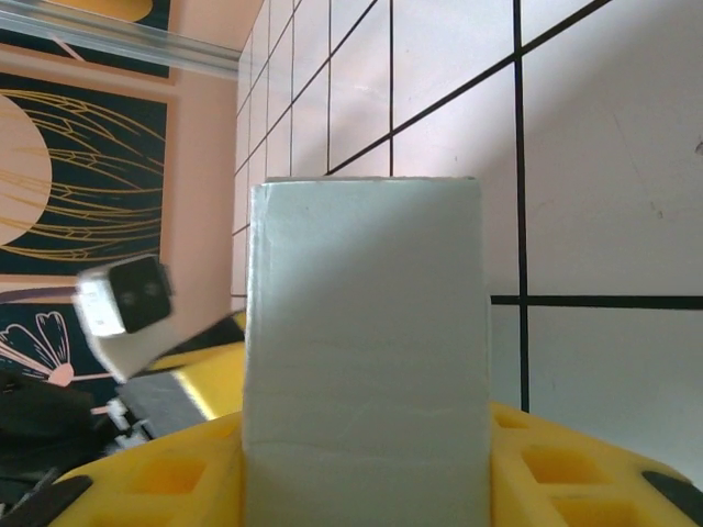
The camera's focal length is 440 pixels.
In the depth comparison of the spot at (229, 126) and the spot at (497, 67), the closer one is the spot at (497, 67).
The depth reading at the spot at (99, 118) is 27.8 in.
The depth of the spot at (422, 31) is 9.4 in.
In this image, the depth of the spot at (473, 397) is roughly 2.6 in.
